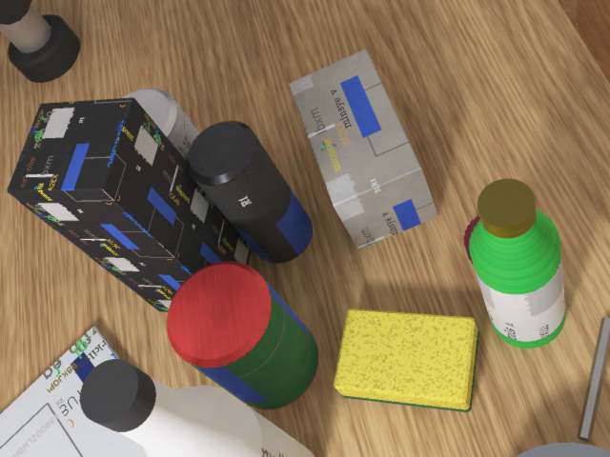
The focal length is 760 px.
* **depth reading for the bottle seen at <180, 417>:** 14.8 inches
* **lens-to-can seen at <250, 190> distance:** 20.8 inches
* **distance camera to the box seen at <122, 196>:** 18.2 inches
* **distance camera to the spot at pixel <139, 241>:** 19.9 inches
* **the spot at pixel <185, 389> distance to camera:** 15.9 inches
